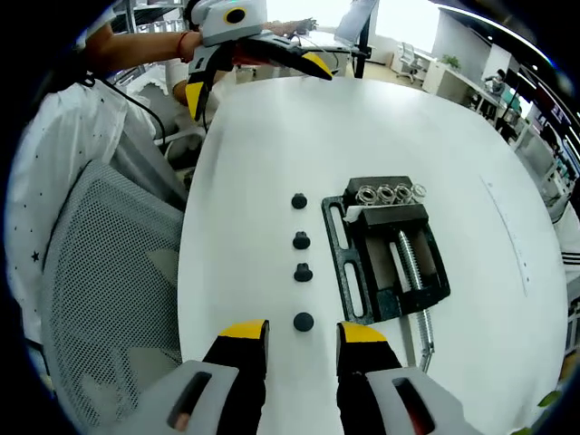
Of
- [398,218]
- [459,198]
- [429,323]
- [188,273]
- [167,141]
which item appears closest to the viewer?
[429,323]

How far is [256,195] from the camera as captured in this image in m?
0.241

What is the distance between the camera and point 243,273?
0.641 feet

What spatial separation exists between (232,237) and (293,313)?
0.356 feet

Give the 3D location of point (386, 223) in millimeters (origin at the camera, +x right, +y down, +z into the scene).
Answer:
(85, -6, 172)

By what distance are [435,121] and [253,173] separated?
1.634 feet

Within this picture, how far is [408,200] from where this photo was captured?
0.583 ft

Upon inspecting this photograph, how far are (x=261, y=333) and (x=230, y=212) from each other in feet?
0.575

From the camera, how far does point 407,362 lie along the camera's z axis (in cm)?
14.5

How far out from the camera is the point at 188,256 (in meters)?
0.204

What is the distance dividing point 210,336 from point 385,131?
0.427 m

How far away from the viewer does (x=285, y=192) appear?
0.796 ft

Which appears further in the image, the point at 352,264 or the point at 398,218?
the point at 352,264

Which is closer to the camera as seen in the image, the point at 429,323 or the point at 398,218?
the point at 429,323

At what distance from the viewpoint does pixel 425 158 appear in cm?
28.4

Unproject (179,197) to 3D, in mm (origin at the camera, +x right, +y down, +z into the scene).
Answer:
(-237, -65, 330)

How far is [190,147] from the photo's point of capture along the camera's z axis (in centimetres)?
72.2

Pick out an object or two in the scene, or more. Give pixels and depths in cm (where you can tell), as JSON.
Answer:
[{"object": "vise", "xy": [391, 246], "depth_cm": 18.3}, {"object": "grey mesh chair", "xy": [101, 271]}]
